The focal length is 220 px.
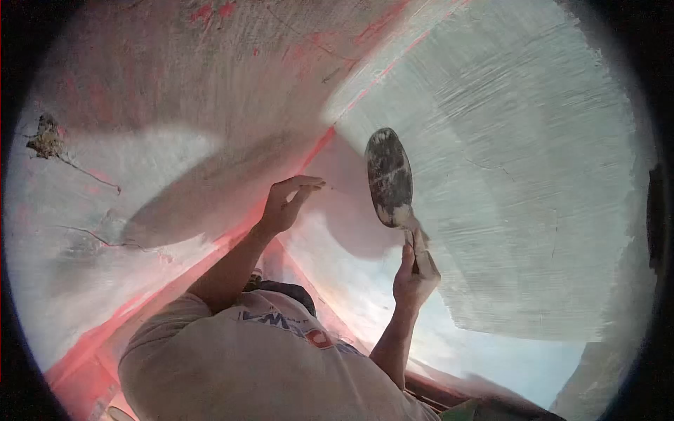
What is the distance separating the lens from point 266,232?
0.396 meters

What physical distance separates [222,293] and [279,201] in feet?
0.718

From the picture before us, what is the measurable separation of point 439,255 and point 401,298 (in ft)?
0.409

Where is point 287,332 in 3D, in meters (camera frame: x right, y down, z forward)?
(-0.063, 0.152, 0.255)

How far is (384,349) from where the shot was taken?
39.0 cm

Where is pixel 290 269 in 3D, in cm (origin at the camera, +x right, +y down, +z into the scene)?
(-31.4, 35.7, 148.5)

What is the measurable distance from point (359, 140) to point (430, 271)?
0.279 meters

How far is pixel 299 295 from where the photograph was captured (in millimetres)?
601

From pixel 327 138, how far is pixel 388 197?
205 millimetres

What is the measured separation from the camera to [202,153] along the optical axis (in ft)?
0.610

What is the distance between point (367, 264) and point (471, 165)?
0.524 metres

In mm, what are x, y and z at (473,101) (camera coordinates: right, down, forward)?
(174, -148, 200)

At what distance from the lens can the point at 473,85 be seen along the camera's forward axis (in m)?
0.186

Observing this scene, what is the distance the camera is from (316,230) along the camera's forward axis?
848 millimetres

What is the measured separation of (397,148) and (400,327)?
13.03 inches

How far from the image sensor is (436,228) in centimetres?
38.0

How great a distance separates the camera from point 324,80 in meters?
0.208

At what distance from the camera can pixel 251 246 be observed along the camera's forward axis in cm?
39.2

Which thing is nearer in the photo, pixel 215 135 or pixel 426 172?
pixel 215 135
